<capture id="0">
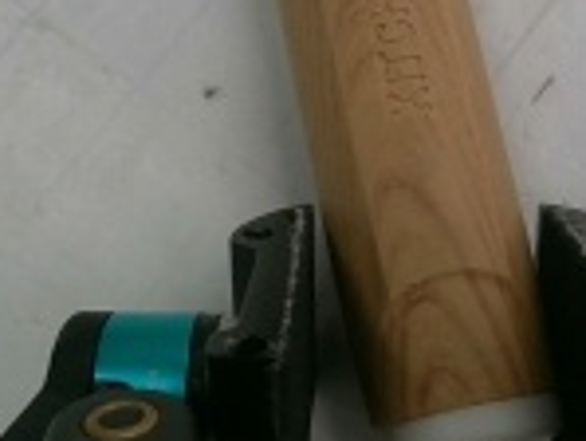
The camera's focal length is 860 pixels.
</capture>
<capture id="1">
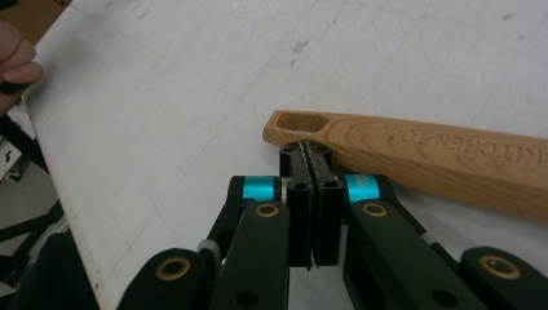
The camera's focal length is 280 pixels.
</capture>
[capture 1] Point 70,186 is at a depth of 196 mm.
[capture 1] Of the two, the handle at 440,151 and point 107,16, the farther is point 107,16.
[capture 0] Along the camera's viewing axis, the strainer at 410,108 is 100 mm out.
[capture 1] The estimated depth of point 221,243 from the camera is 71 mm.
